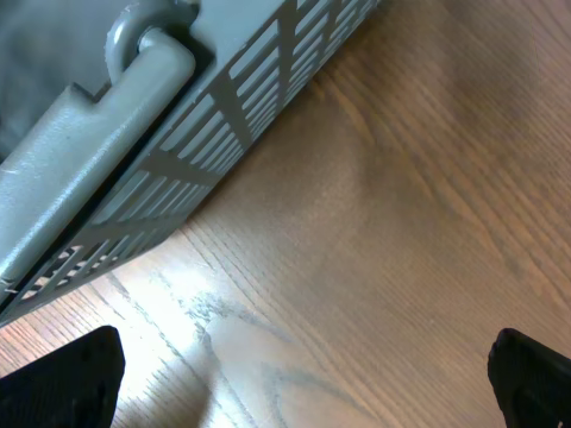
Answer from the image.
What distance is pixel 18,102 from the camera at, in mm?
339 mm.
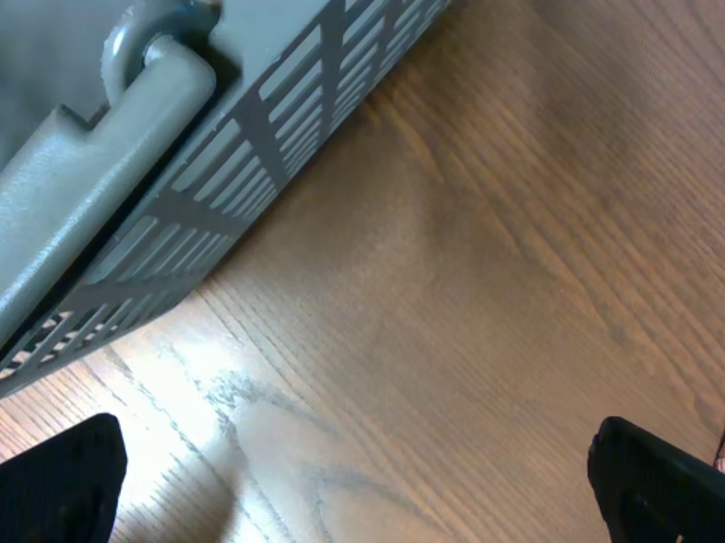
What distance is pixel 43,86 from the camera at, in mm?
325 mm.
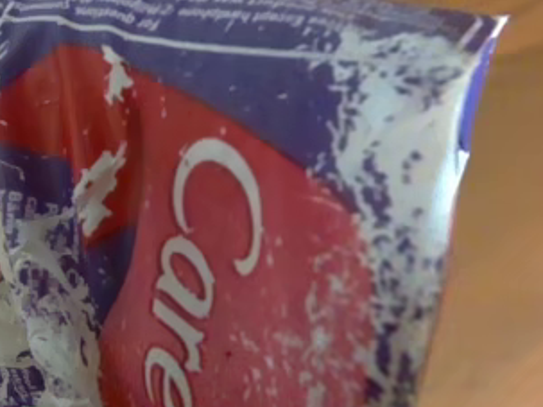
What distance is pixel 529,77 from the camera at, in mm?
471 mm.
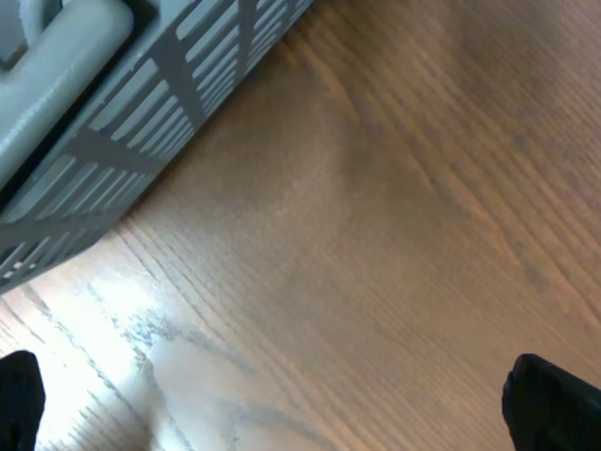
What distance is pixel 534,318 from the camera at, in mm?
364 mm.
